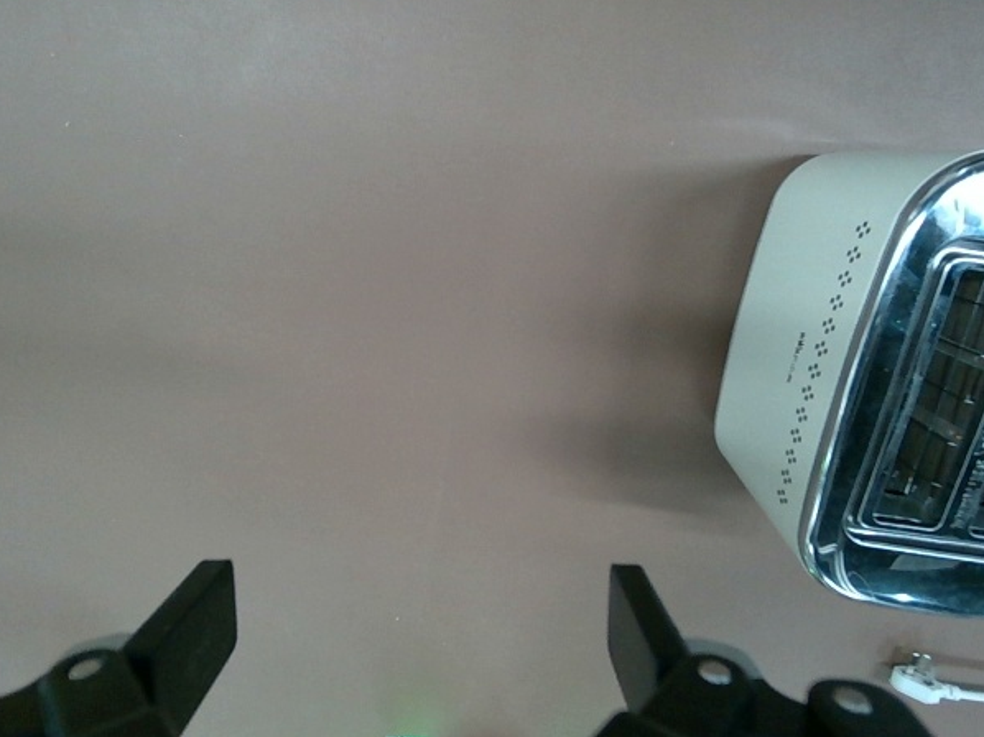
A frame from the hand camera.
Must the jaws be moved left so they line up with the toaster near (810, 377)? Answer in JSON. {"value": false}
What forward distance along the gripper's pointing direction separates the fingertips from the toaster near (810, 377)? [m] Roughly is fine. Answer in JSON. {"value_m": 0.20}
